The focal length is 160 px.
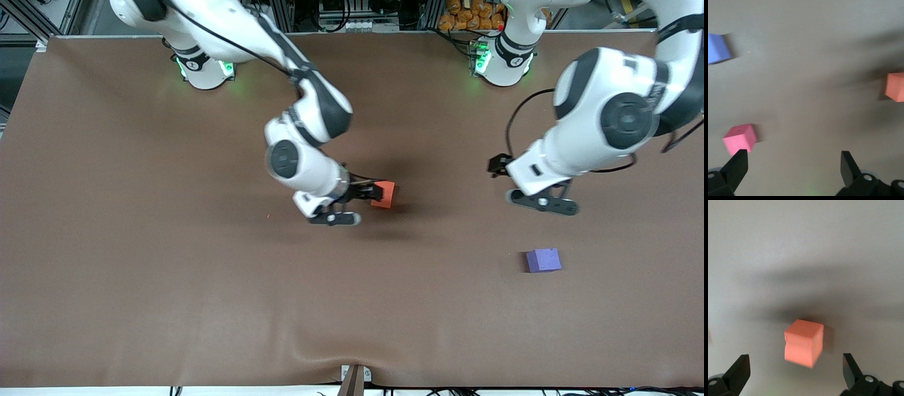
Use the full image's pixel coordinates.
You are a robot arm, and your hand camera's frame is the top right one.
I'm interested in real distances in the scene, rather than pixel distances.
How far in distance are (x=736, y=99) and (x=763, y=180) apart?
0.307 m

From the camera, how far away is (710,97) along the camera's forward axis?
442mm

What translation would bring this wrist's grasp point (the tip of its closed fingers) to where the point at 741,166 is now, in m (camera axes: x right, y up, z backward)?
(-0.044, 0.004, 0.028)

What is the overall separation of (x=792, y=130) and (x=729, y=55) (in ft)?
0.887

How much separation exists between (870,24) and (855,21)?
3.7cm

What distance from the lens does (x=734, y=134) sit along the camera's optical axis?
42.7cm

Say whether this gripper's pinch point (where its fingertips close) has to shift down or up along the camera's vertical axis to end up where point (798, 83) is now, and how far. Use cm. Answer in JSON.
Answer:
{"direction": "up", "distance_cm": 10.4}

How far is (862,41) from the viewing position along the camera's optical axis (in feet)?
1.334

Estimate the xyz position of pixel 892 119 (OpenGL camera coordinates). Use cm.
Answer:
(26.2, -6.4, -48.2)

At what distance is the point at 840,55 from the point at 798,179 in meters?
0.436

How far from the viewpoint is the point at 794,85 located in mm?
438

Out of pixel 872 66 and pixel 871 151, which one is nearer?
pixel 872 66

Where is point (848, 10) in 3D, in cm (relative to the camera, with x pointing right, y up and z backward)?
(10.1, 21.2, -38.2)

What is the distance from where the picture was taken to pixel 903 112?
477mm

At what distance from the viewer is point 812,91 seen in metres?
0.446

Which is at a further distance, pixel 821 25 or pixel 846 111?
pixel 846 111

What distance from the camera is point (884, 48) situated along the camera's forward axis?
414 millimetres

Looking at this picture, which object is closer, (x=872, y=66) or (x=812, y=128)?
(x=872, y=66)

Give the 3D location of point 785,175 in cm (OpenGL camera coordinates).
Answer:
(-7.1, -26.8, -54.1)

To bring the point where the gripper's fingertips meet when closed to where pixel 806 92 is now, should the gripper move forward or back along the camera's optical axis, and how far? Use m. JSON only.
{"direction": "forward", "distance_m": 0.283}

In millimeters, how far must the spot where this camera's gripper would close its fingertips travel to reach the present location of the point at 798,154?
372

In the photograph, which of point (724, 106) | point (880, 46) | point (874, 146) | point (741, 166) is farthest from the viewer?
point (874, 146)

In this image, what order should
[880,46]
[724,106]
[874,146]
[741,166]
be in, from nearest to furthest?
[741,166] < [880,46] < [724,106] < [874,146]

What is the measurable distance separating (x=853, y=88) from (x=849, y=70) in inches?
2.03

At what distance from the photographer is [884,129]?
493mm

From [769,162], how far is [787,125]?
15.2cm

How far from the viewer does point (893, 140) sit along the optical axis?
50.7cm
